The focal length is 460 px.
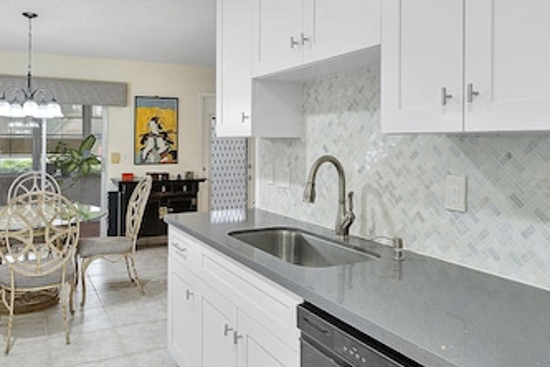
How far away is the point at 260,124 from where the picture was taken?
2.56 metres

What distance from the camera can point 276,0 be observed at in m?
2.18

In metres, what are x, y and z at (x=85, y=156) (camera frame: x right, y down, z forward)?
(-2.47, -0.36, 5.66)

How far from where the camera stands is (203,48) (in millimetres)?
5056

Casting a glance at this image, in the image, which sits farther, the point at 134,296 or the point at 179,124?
the point at 179,124

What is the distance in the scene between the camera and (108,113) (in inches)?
224

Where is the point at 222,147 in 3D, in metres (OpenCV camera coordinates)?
(-0.79, -0.53, 6.55)

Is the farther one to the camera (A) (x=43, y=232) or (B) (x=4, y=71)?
(B) (x=4, y=71)

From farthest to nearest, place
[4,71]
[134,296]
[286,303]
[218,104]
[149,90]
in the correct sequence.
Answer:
[149,90], [4,71], [134,296], [218,104], [286,303]

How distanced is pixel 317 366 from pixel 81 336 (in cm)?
232

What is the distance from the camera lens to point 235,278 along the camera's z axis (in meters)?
1.89

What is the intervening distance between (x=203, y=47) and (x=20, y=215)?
2.80 m

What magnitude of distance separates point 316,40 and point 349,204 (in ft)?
2.45

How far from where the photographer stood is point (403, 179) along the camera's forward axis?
6.52ft

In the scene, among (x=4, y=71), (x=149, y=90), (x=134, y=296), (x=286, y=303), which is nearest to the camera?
(x=286, y=303)

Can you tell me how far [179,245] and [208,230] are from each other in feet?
1.08

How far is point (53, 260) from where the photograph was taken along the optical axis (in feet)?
10.2

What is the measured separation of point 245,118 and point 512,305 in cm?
164

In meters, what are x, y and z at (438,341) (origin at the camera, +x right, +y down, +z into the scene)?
(0.35, 0.35, 1.09)

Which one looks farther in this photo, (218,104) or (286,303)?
(218,104)

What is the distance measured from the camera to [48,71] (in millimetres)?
5222

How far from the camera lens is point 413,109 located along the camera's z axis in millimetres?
1501

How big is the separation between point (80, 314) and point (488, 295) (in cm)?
305
